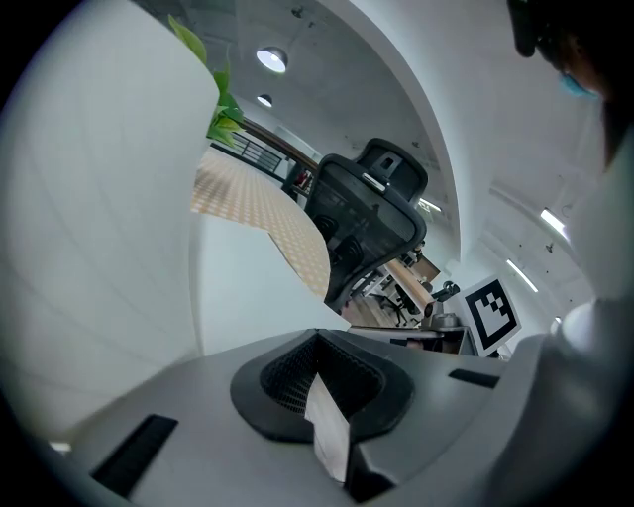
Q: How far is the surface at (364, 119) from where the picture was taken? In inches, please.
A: 109.1 inches
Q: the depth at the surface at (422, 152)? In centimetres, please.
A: 249.6 centimetres
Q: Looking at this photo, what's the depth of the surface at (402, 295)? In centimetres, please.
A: 227.0 centimetres
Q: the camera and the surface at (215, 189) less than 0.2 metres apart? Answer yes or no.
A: no
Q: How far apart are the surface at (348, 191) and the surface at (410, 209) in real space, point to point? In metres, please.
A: 0.241 metres
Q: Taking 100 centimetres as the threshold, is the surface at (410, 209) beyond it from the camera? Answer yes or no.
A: no
